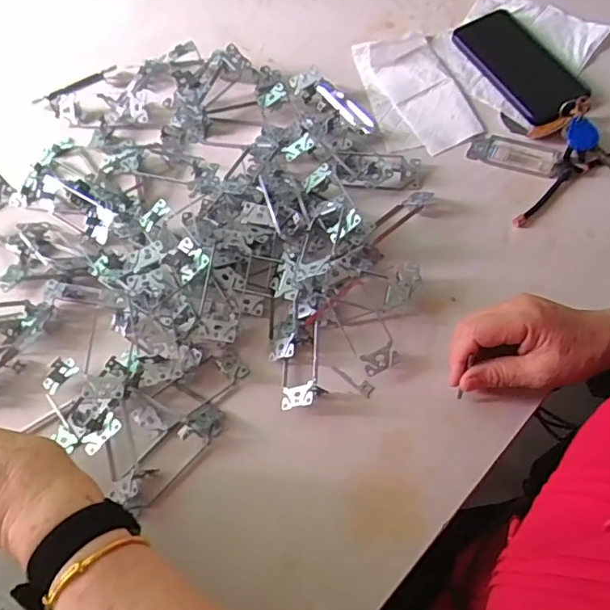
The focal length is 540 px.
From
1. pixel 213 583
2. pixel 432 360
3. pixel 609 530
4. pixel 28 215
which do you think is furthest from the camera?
pixel 28 215

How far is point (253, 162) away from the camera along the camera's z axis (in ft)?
1.935

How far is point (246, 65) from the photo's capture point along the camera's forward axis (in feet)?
2.077

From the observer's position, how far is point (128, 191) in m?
0.598

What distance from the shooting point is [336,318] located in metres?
0.509

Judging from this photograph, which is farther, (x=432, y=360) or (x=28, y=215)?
(x=28, y=215)

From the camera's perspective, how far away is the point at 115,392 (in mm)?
466

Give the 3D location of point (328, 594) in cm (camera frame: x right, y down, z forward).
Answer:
(1.8, 22.5, 41.3)

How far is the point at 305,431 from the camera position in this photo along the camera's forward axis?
46.9 centimetres

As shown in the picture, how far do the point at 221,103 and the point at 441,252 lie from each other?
0.315 metres

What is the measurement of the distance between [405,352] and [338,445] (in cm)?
10.6

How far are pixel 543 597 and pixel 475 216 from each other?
38.0 cm

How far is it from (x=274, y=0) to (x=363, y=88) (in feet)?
0.654

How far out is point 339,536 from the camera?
1.426ft

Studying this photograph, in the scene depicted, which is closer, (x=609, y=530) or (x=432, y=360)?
(x=609, y=530)

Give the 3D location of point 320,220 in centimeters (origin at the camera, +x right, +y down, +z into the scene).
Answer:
(1.5, -8.0, 52.8)

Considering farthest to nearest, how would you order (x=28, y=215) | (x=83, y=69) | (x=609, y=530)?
(x=83, y=69) > (x=28, y=215) > (x=609, y=530)

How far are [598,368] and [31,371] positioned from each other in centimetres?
50.0

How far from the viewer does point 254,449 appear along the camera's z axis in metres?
0.469

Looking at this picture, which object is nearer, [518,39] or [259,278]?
[259,278]

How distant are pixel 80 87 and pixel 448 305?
0.485m

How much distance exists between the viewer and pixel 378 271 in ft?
1.690

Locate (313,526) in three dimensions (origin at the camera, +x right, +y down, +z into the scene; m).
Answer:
(0.007, 0.183, 0.440)
